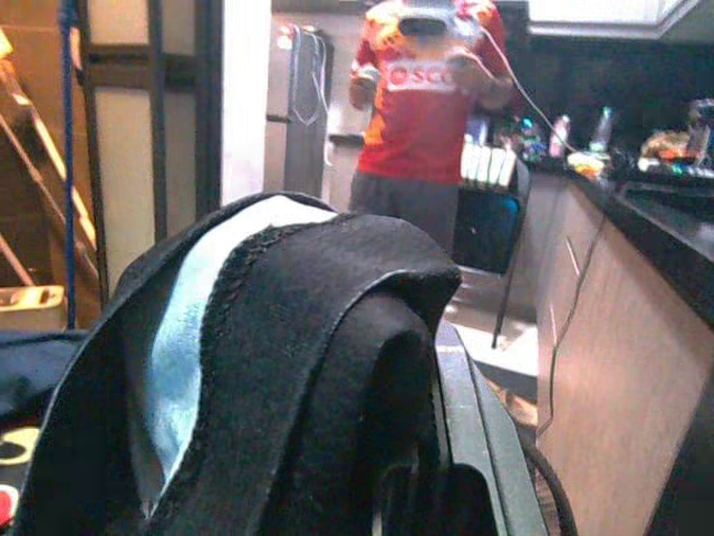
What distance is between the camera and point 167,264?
76 millimetres

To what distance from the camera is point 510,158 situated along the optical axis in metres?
1.743

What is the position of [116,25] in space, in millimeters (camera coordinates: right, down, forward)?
(-536, -521, 981)

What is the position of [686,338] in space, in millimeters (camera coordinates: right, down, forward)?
(356, 84, 489)

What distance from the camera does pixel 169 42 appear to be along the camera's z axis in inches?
38.06

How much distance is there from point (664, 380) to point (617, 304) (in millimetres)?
289

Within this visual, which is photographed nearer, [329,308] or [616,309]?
[329,308]

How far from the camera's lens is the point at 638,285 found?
69.7 centimetres

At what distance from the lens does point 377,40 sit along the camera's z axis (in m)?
1.259

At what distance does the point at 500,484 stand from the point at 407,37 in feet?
4.334

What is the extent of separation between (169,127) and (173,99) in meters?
0.066

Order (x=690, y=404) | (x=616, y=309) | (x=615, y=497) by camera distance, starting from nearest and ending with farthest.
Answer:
(x=690, y=404)
(x=615, y=497)
(x=616, y=309)

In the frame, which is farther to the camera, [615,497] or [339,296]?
[615,497]

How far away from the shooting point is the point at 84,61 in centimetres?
105.4

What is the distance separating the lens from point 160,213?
3.341 ft

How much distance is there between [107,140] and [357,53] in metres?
0.730

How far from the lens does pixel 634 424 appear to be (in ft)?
1.878

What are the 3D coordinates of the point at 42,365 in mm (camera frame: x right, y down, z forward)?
(-252, 82, 353)

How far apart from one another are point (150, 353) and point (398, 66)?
1304 mm

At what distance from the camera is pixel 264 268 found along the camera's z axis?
7.0 centimetres

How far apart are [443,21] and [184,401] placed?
130.1cm

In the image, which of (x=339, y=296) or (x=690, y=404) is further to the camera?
(x=690, y=404)

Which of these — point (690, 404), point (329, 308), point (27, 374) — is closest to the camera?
point (329, 308)
